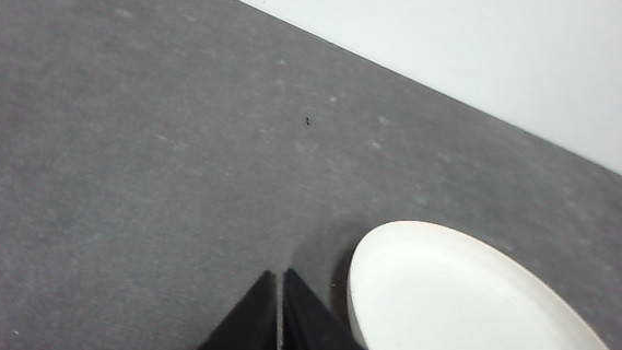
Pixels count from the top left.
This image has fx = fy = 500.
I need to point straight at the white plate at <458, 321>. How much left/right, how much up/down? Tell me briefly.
118mm right and 143mm down should do it.

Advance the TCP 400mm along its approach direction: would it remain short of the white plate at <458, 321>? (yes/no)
No.

